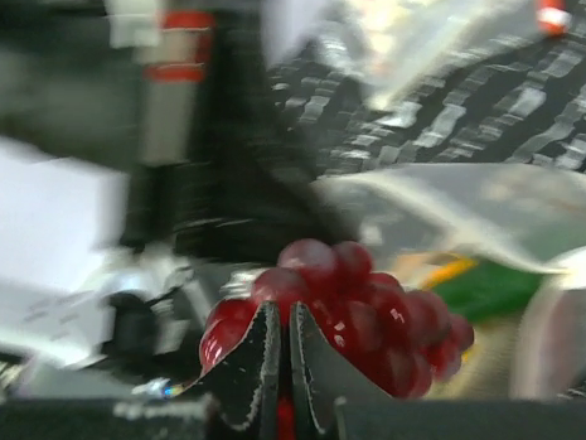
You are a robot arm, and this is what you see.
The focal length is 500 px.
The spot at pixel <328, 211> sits 7.8 inches from the camera.
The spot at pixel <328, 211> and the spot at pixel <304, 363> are 4.3 inches apart.
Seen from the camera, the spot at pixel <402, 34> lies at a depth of 21.7 inches.
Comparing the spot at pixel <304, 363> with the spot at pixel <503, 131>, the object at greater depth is the spot at pixel <503, 131>.
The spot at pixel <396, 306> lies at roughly 7.1 inches from the camera.
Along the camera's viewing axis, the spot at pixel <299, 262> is 7.3 inches out.
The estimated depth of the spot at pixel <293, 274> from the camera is 6.9 inches.
